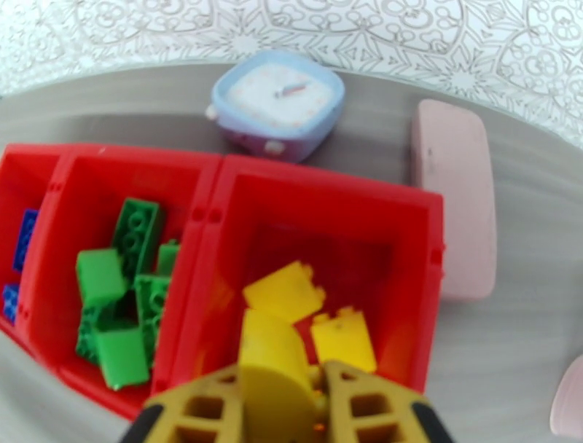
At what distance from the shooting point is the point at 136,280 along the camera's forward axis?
0.17 metres

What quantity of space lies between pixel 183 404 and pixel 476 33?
0.34 meters

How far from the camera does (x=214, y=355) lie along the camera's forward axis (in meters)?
0.15

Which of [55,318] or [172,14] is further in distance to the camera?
[172,14]

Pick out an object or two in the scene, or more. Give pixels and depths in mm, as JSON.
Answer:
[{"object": "yellow brick", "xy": [272, 357], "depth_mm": 67}, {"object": "pink case", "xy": [452, 196], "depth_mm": 197}, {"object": "small pale-blue clock", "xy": [279, 102], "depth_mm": 221}]

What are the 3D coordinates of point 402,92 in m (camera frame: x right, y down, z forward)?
(0.111, -0.127, 0.263)

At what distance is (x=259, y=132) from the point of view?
0.20m

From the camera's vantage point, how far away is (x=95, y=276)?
0.536 ft

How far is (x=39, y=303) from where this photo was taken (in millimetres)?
140

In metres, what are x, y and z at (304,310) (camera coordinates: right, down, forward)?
(0.009, 0.051, 0.174)

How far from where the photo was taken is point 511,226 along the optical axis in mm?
218

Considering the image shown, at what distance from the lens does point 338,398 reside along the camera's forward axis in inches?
2.60

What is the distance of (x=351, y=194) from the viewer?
15.1 cm

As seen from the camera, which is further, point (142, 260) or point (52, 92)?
point (52, 92)

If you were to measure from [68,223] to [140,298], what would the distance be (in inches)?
2.96

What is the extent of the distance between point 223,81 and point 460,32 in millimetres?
228

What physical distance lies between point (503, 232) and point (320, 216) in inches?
6.87

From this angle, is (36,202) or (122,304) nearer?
(122,304)
